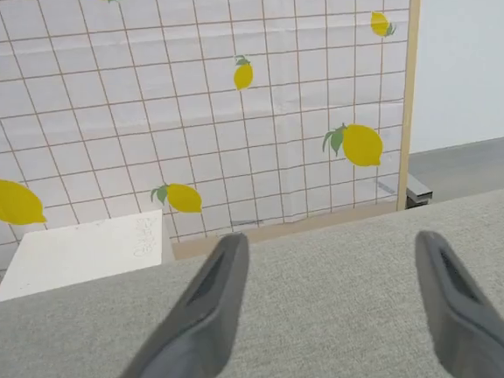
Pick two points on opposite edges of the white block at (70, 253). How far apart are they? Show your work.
Physical span ≈ 23.0 cm
Edge pixels: (8, 268), (164, 232)
Apparent span = √((164 - 8)² + (268 - 232)²) = 160 px
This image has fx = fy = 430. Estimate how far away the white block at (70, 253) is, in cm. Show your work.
Depth = focal length × physical span / apparent span = 430 × 23.0 / 160 = 61.8 cm
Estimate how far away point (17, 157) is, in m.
0.63
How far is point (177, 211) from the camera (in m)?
0.76
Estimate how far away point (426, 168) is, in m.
1.14
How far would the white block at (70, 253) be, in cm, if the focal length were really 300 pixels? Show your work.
Depth = focal length × physical span / apparent span = 300 × 23.0 / 160 = 43.1 cm
